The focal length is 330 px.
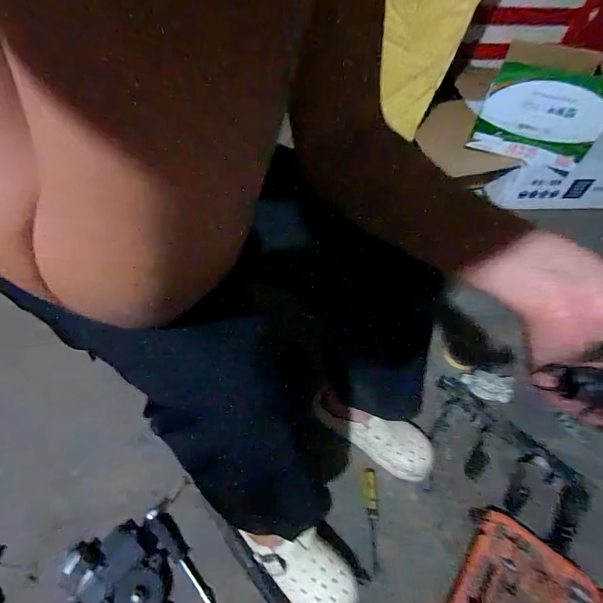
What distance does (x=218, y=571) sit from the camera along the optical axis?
50.3 cm

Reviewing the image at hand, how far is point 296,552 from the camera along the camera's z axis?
1.571 feet

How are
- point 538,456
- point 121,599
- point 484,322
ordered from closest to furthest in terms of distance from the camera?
point 121,599 → point 538,456 → point 484,322

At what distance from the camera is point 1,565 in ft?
1.574

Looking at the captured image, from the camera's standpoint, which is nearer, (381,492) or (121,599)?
(121,599)

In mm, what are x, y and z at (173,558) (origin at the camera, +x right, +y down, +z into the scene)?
(-217, 441, 507)

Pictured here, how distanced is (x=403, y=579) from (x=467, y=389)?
0.411 metres

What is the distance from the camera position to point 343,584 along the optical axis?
1.547ft

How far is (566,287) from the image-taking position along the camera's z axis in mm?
215

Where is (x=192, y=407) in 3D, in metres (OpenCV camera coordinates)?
(-0.181, 0.181, 0.518)

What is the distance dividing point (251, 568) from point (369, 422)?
1.030ft

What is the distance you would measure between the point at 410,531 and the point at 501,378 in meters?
0.400

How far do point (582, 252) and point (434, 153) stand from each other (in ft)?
0.630

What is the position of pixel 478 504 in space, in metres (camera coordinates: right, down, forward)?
(0.337, 0.396, 0.603)

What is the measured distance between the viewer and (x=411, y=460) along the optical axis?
1.998 ft

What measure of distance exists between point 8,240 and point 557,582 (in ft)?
2.778

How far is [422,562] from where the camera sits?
0.544m

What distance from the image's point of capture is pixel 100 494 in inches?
22.66

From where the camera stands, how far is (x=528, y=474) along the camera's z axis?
0.647 m

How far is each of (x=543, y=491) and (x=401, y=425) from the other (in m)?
0.303

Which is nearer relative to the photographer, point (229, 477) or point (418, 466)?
point (229, 477)

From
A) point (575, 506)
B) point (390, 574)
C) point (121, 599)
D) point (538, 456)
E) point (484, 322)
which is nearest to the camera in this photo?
point (121, 599)

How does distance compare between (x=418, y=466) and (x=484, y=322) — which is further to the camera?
(x=484, y=322)
